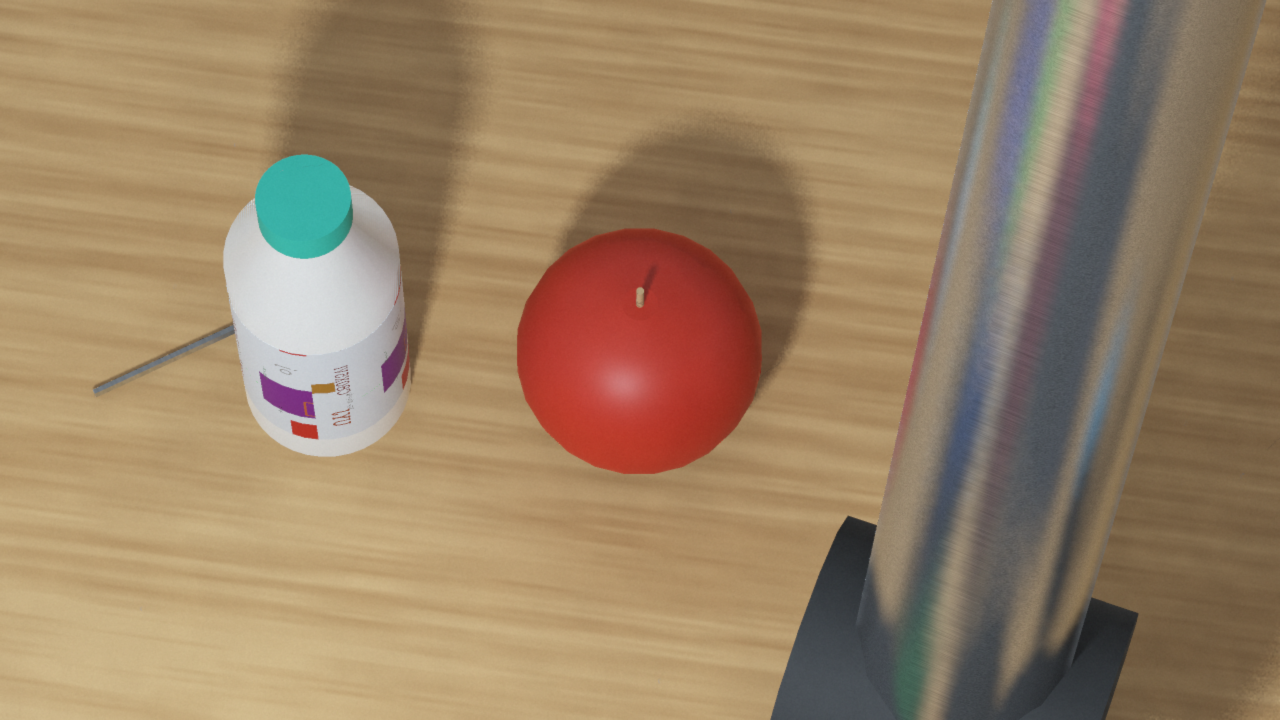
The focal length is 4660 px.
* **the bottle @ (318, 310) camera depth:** 1.5 m.
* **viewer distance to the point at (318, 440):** 1.6 m.
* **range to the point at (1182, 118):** 1.1 m.
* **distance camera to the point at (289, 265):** 1.5 m.
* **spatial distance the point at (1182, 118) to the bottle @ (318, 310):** 0.4 m.
